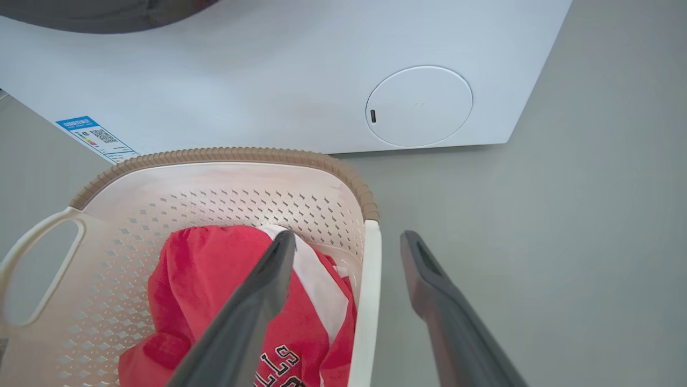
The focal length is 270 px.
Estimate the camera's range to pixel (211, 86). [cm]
29.8 cm.

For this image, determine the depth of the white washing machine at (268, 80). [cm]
28.7 cm.

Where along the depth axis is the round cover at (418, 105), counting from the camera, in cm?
30.1 cm.

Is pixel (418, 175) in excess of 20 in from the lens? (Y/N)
N.

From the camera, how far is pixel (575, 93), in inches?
14.7 in.

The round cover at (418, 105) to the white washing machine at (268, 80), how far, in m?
0.170 m.

